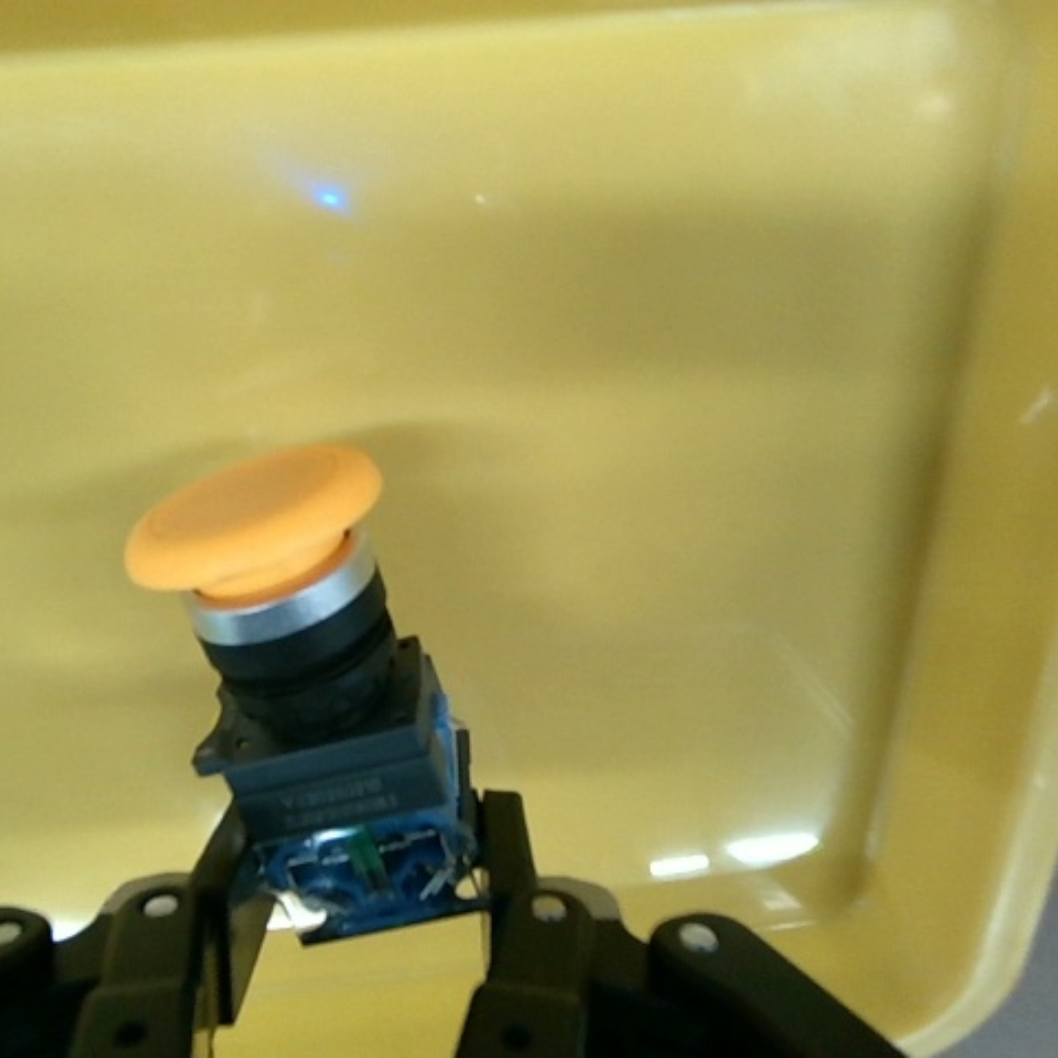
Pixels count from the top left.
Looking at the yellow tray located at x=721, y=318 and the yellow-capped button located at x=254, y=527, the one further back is the yellow tray.
